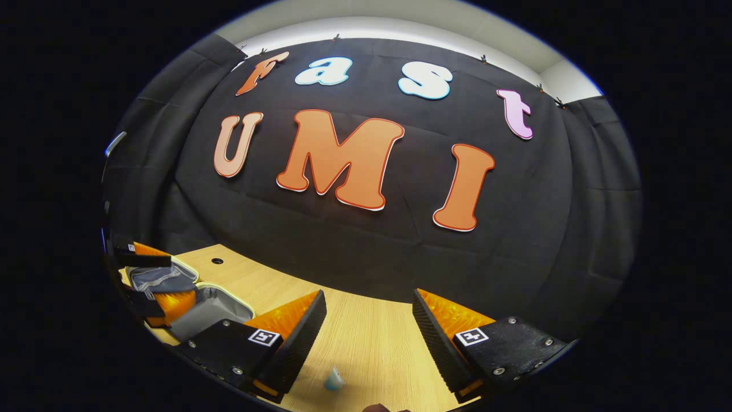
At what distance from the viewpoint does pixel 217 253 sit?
56.2 cm

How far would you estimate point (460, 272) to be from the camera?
20.67 inches

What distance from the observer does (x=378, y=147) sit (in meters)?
0.486

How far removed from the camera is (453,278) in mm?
533

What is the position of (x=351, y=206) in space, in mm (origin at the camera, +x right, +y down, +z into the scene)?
(-39, 1, 517)

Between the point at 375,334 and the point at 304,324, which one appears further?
the point at 375,334

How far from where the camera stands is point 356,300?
22.48 inches

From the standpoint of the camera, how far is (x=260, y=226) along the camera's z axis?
0.566 metres

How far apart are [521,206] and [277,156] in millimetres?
831

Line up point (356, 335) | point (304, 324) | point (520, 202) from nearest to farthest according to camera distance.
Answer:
point (304, 324) < point (356, 335) < point (520, 202)

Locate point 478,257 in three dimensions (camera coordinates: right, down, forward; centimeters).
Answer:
(37.3, 19.3, 50.8)

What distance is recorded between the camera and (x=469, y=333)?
59 mm

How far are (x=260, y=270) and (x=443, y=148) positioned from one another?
78.5cm

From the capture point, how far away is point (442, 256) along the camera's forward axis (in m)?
0.521

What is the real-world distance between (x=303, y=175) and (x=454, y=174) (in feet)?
1.435

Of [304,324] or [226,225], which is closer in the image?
[304,324]

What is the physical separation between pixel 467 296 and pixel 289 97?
1.052 m

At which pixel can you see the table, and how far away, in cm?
[371, 338], 38.8 cm
